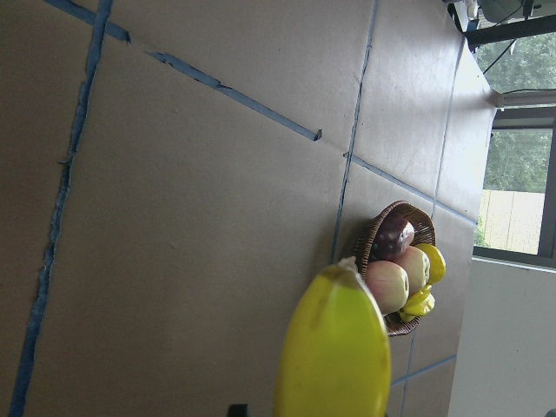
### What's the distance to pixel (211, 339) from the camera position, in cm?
Approx. 42.8 cm.

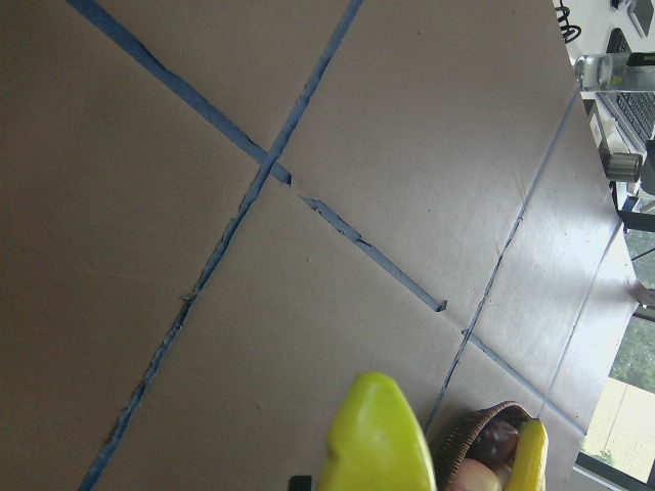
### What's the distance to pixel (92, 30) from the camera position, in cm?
Approx. 24.8 cm.

